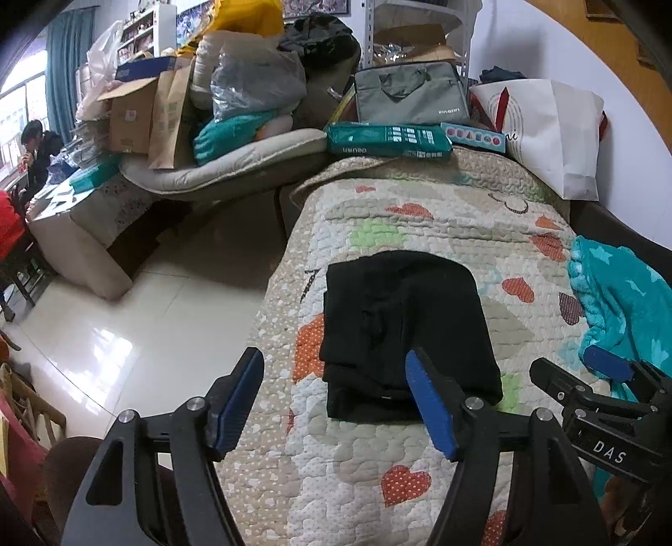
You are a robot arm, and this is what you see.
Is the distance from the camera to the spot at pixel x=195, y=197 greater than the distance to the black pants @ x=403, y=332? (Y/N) Y.
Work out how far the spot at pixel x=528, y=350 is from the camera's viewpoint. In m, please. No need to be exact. 0.27
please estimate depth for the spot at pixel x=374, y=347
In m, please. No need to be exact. 0.22
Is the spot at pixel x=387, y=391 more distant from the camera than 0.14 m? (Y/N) Y.
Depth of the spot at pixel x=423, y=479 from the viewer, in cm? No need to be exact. 17
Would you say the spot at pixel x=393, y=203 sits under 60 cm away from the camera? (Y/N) Y.
